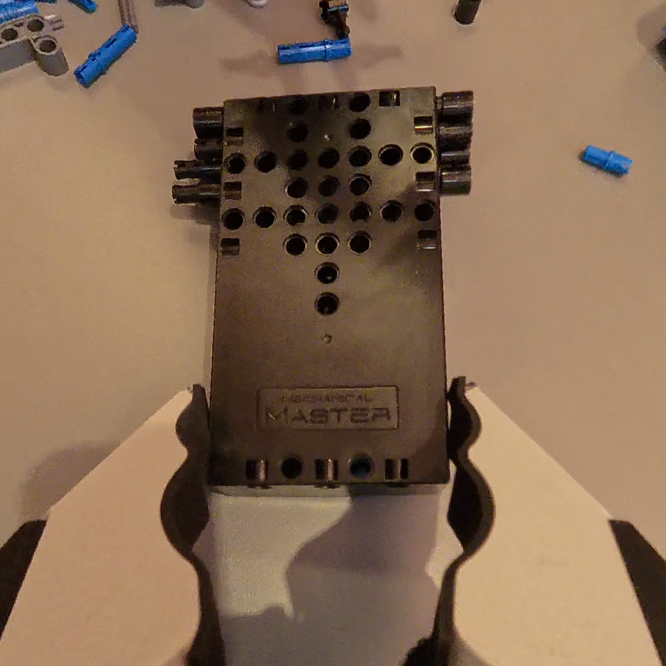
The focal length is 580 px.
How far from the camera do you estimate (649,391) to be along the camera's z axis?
0.588 ft

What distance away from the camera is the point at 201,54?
20.8 cm

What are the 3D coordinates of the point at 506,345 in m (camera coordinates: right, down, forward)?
(0.053, 0.006, 0.180)

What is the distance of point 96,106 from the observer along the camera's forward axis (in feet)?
0.639

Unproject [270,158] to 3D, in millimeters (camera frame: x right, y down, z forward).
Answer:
(-17, -44, 169)

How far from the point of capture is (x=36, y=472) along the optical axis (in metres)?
0.148

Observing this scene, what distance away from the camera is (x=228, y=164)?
0.167 metres

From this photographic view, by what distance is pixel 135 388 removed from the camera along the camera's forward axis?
0.161 m

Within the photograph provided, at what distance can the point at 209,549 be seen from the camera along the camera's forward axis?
0.145 metres

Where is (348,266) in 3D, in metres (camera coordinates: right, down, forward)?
(0.004, -0.014, 0.151)

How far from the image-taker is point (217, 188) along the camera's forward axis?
173 millimetres

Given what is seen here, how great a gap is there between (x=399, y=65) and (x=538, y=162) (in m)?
0.057

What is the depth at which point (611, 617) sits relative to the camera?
0.226 ft
